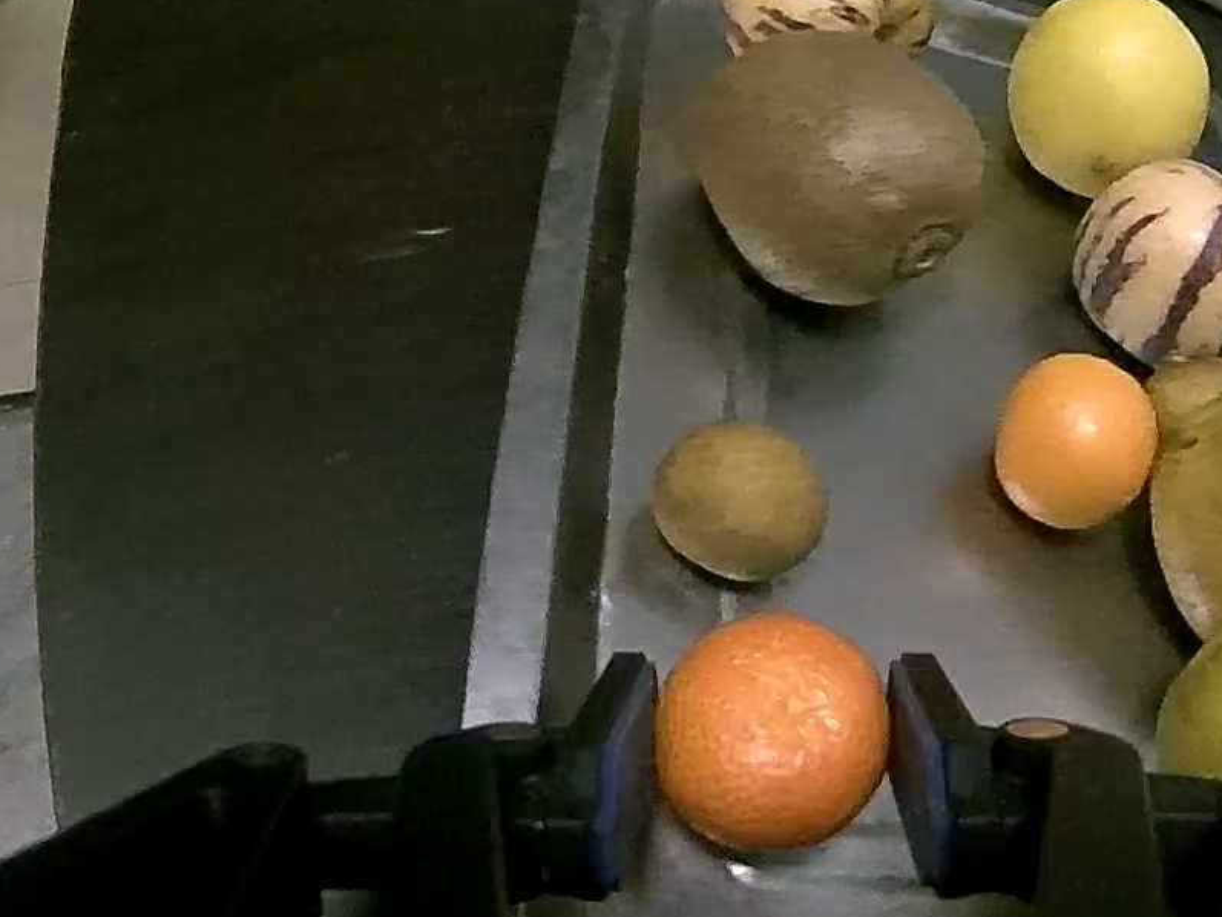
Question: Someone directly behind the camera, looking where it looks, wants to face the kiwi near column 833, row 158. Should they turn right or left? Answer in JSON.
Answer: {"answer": "right"}

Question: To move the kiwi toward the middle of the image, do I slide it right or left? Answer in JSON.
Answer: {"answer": "left"}

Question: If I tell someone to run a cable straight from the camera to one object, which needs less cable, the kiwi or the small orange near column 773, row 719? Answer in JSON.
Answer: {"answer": "the small orange"}

